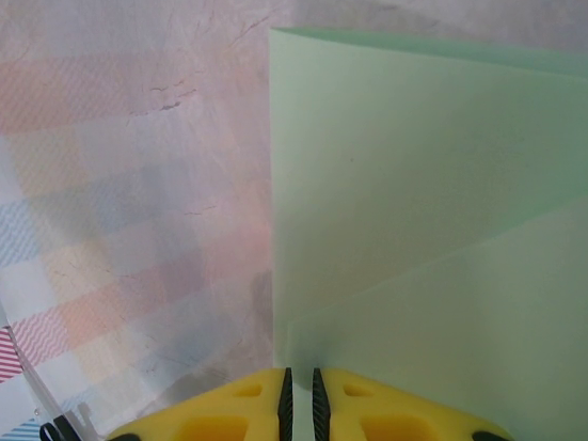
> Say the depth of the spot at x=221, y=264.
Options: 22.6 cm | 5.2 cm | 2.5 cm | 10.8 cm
10.8 cm
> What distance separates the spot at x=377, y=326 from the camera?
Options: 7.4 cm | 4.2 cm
7.4 cm
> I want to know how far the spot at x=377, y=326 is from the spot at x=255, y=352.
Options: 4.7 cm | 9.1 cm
4.7 cm
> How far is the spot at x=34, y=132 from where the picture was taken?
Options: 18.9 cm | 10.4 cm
18.9 cm
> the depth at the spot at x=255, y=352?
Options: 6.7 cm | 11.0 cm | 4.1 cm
11.0 cm
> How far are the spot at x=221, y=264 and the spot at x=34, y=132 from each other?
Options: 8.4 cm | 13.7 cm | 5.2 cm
13.7 cm
